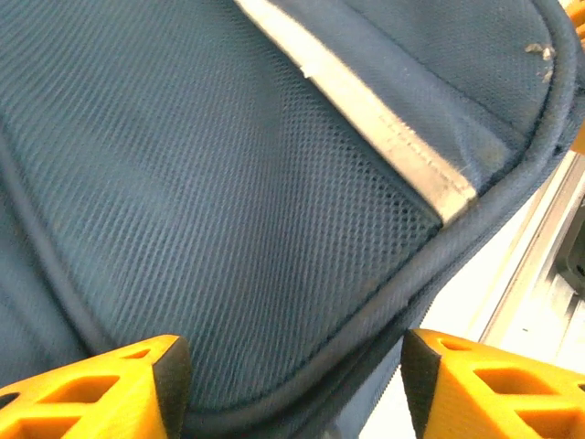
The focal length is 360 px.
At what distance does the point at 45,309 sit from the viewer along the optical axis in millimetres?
95

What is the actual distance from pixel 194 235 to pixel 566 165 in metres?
0.392

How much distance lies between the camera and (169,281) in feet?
0.338

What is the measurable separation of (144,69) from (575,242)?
358mm

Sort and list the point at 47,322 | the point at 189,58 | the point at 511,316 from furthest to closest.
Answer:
the point at 511,316 → the point at 189,58 → the point at 47,322

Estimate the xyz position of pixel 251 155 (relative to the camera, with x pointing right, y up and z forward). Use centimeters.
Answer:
(-1.2, 2.1, 11.9)

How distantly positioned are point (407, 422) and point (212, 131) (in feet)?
0.672

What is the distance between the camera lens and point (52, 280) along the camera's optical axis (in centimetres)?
9.5

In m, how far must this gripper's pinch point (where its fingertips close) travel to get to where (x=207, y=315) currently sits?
0.026

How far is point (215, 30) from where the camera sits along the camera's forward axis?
137 mm

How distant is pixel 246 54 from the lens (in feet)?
0.437

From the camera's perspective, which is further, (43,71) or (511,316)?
(511,316)

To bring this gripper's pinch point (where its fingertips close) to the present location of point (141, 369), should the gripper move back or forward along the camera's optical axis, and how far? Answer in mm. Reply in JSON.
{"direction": "back", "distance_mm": 22}

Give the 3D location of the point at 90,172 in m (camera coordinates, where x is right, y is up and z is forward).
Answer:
(-0.060, 0.013, 0.106)

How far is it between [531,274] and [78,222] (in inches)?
12.72

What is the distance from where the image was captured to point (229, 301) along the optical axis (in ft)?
0.342

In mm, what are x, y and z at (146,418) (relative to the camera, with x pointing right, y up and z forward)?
(-28, -39, 69)

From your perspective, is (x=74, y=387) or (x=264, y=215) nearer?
(x=74, y=387)

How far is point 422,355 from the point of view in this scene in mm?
79

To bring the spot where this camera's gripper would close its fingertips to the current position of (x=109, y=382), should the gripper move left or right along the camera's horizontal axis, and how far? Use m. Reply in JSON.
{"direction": "left", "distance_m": 0.037}

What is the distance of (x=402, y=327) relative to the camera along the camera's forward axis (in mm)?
90

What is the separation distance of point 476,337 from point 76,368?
255mm

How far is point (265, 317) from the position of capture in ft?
0.333

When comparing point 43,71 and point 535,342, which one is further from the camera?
point 535,342

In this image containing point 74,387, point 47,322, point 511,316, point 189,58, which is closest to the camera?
point 74,387

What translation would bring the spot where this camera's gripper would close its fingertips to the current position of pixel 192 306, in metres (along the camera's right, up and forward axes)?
(-0.029, 0.008, 0.009)
